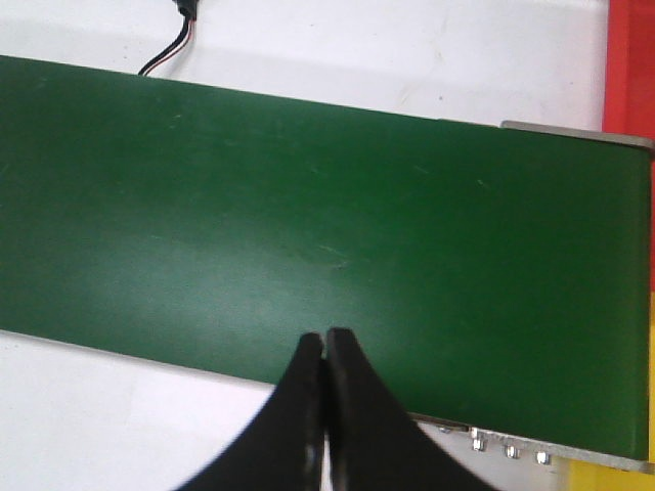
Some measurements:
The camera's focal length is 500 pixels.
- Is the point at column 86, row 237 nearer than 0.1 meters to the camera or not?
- No
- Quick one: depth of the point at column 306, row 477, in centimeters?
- 6.3 centimeters
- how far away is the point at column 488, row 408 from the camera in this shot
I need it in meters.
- 0.223 meters
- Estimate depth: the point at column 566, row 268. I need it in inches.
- 9.5 inches
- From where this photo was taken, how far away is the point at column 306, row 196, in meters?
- 0.258 meters
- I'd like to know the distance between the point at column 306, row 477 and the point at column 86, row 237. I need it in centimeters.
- 22.8 centimeters
